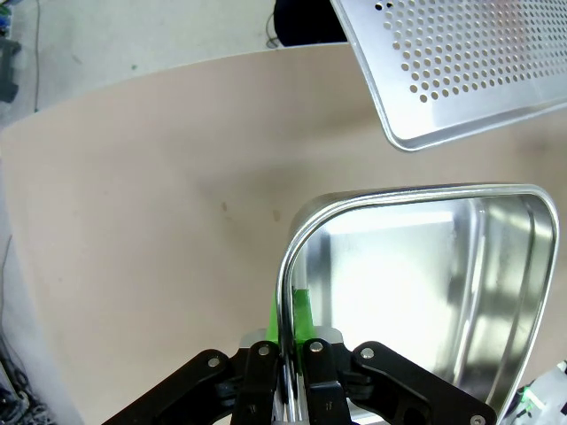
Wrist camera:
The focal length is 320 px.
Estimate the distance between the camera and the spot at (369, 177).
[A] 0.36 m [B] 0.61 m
A
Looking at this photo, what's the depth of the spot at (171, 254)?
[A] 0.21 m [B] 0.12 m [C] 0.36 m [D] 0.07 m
C
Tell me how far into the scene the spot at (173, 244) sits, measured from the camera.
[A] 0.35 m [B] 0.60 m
A
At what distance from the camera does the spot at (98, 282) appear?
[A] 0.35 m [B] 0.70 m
A
